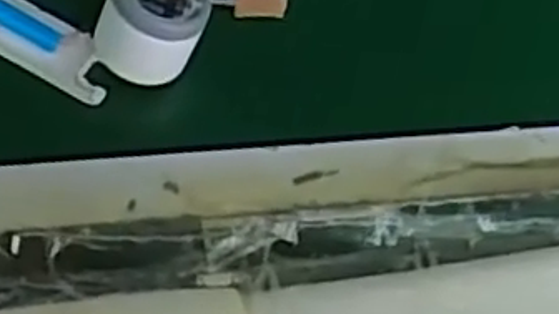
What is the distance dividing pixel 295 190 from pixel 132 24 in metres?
0.14

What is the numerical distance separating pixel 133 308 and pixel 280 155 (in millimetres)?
128

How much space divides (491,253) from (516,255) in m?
0.01

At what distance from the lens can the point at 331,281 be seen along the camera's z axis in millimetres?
592

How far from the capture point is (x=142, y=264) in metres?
0.58

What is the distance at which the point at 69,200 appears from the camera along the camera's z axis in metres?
0.59

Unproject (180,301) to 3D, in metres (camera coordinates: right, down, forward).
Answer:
(-0.054, 0.079, 0.572)

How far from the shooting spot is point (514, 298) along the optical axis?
0.61 m

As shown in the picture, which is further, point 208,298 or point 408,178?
point 408,178

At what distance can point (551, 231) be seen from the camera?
627 millimetres

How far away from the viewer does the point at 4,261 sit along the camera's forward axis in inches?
22.29

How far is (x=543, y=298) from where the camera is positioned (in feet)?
2.01

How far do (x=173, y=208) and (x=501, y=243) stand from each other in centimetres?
18.9

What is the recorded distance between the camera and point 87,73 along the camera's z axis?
0.62 m

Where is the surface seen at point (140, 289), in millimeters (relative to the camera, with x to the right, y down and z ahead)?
(-77, 74, 574)

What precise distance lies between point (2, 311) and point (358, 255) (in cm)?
20.2

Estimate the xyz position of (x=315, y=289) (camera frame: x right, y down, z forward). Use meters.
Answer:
(0.019, 0.074, 0.587)

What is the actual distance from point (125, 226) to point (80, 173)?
0.04 metres

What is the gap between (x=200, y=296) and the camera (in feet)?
1.88
